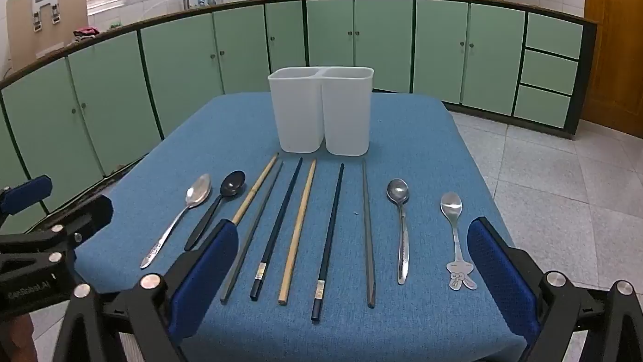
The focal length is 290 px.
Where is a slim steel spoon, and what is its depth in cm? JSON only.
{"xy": [400, 221], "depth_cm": 30.2}
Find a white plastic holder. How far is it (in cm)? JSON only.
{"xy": [329, 111], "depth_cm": 40.1}
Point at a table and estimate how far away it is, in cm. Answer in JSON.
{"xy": [399, 341], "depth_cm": 18.0}
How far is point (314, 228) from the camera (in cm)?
29.5
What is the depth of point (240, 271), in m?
0.240
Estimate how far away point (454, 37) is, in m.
1.642
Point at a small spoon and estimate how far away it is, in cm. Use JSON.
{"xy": [454, 240], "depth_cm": 27.2}
